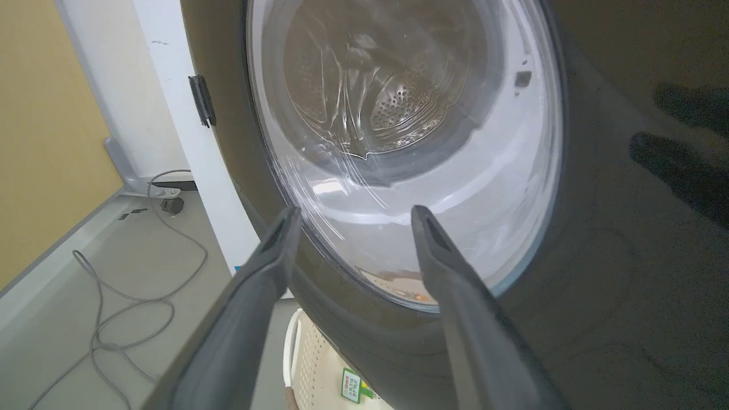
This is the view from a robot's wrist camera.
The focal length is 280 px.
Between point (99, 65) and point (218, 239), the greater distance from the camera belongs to point (99, 65).
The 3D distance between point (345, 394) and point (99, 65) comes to 1.08 m.
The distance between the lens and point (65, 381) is 0.50 m.
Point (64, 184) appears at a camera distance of 0.73 m.
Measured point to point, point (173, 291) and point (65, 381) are 0.25 m apart.
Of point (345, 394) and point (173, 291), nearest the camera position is point (345, 394).
